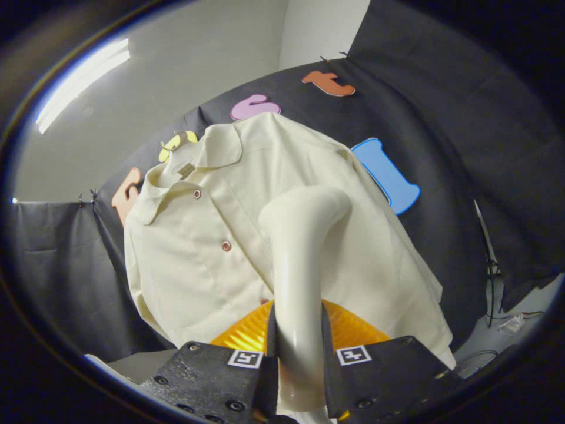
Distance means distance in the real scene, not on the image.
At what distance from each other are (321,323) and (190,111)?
1.09 m

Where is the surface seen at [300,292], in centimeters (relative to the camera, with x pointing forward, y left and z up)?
(11.1, -1.0, -5.8)

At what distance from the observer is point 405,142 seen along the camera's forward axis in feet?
1.83

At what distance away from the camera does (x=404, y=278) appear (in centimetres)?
17.7

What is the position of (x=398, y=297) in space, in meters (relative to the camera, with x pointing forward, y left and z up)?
(0.170, -0.131, -0.111)

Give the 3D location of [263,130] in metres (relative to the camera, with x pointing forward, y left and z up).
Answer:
(0.303, 0.034, 0.160)

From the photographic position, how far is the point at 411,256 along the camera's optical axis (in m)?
0.19

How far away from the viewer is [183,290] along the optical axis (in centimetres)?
22.8

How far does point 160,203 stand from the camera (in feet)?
0.88

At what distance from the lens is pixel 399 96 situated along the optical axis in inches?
23.38

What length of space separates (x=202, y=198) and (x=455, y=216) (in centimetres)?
73.5

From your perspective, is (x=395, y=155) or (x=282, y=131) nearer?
(x=282, y=131)

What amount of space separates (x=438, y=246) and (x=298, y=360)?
2.061 feet

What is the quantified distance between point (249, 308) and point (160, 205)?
8.85 inches

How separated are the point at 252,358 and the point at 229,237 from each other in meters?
0.19

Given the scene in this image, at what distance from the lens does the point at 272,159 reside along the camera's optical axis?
0.28 m

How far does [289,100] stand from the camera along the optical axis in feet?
2.32

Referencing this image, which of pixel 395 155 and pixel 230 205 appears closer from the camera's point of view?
pixel 230 205

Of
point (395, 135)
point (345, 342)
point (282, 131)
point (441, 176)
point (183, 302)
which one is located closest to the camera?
point (345, 342)

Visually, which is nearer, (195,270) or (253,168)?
(195,270)

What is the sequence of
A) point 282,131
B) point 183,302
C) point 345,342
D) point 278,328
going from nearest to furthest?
point 345,342 → point 278,328 → point 183,302 → point 282,131

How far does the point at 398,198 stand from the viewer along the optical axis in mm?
533

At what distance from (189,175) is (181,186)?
0.03 metres
